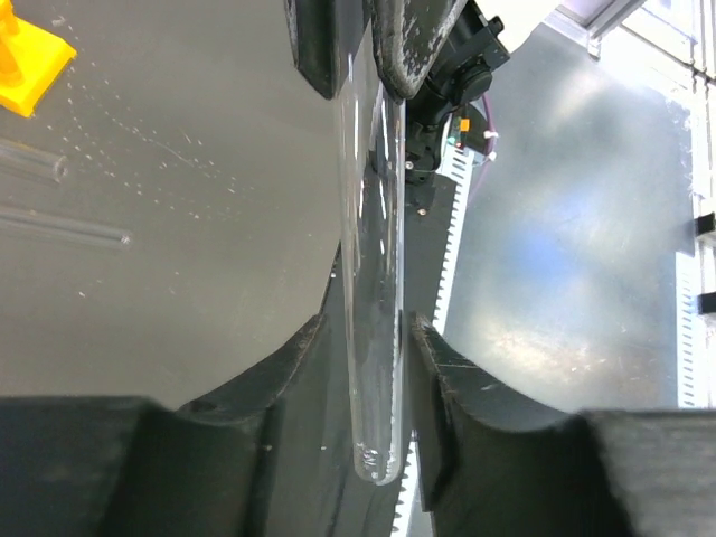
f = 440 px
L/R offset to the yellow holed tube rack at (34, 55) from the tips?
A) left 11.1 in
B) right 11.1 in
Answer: A) left 11.1 in
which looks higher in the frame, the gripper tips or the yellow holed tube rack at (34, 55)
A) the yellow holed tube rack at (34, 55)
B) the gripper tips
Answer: A) the yellow holed tube rack at (34, 55)
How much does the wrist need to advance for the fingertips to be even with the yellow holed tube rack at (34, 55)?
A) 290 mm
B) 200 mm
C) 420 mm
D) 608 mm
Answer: A) 290 mm
